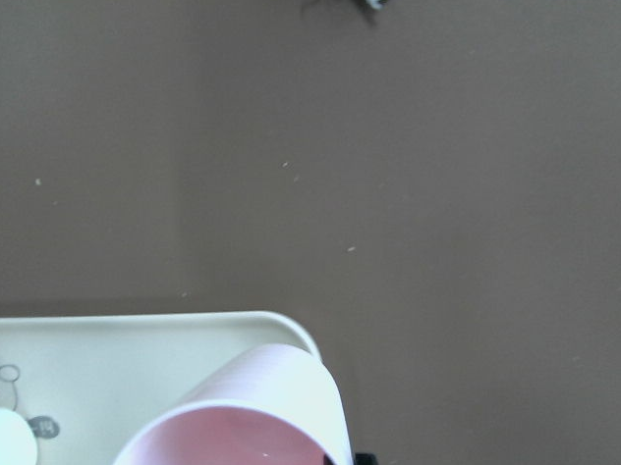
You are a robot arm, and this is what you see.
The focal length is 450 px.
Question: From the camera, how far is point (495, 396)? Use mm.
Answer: 231

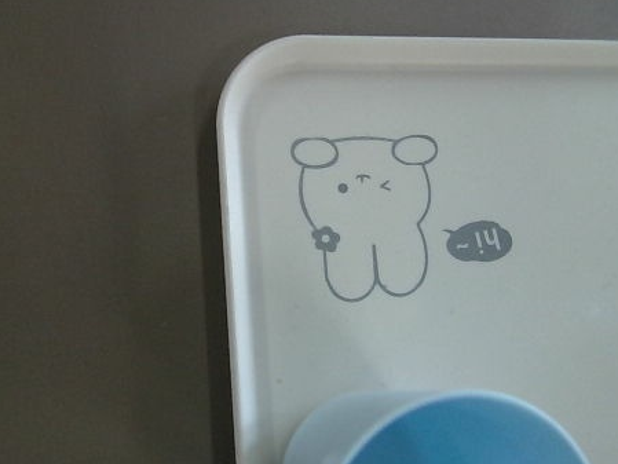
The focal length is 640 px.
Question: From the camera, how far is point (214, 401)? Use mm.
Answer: 225

